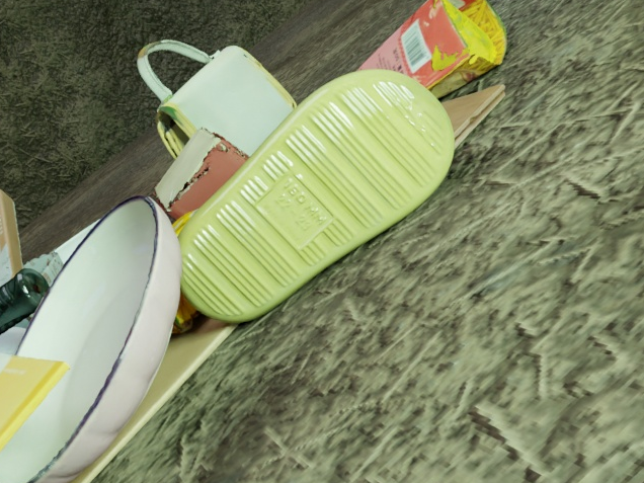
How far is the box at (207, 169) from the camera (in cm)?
86.1
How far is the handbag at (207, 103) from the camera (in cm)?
104.2
